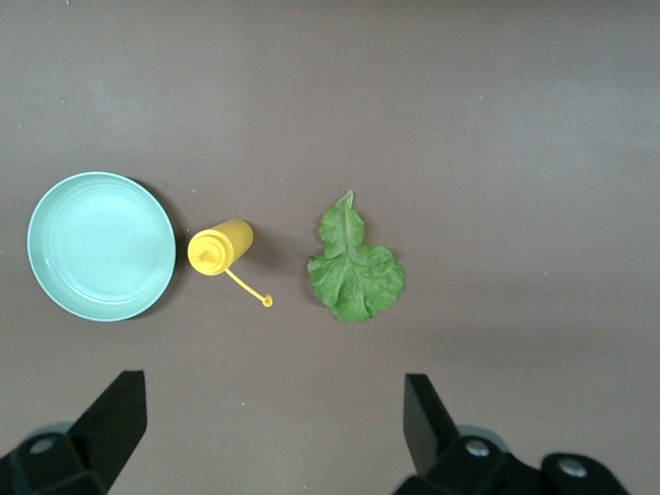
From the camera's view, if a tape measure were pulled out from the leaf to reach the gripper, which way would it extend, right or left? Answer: left
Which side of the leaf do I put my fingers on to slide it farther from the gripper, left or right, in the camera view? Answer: left
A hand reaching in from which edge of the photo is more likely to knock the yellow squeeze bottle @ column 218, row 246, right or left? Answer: left
